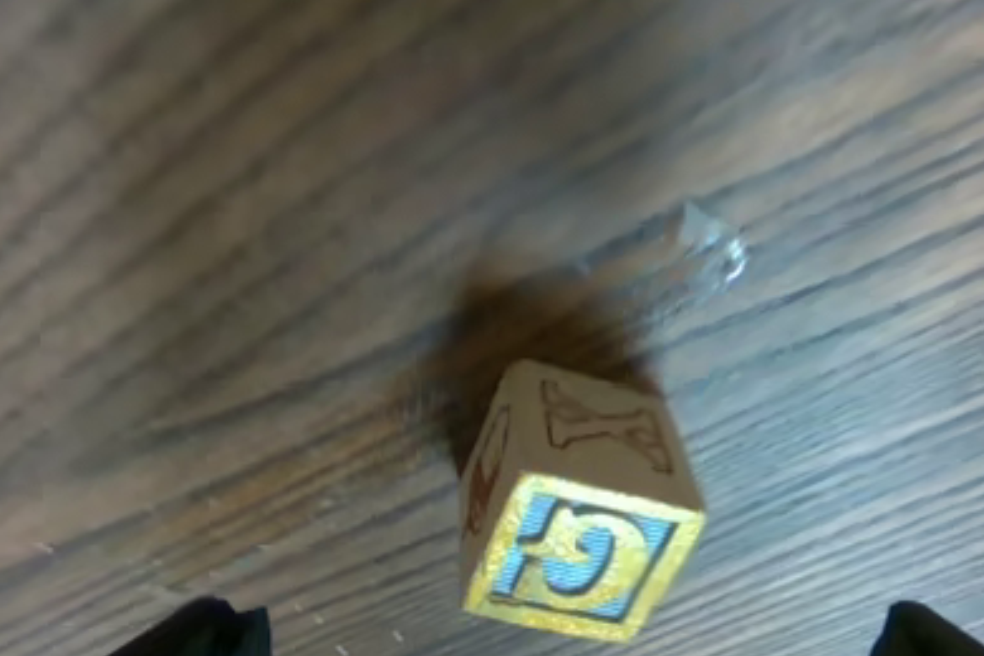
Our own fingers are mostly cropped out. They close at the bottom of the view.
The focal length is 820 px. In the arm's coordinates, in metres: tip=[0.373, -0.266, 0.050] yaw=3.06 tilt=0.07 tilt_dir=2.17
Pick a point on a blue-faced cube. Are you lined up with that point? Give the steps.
Blue-faced cube: at (579, 493)
Where the gripper would land: (527, 514)
Offset right in the picture ≈ 0.007 m
Offset up in the picture ≈ 0.004 m
Picture right, in the arm's axes = (cos(yaw), sin(yaw)) = (cos(3.06), sin(3.06)) = (-0.997, 0.082)
Picture up, in the arm's axes = (-sin(yaw), cos(yaw)) = (-0.082, -0.997)
Move = offset right × picture right + offset up × picture up = 0.007 × (-0.997, 0.082) + 0.004 × (-0.082, -0.997) = (-0.007, -0.003) m
Goal = tip + move = (0.373, -0.266) + (-0.007, -0.003) = (0.366, -0.269) m
Length of the move = √((-0.007)² + (-0.003)²) = 0.008 m
Lined up (within 0.02 m)? 0.008 < 0.02, so yes
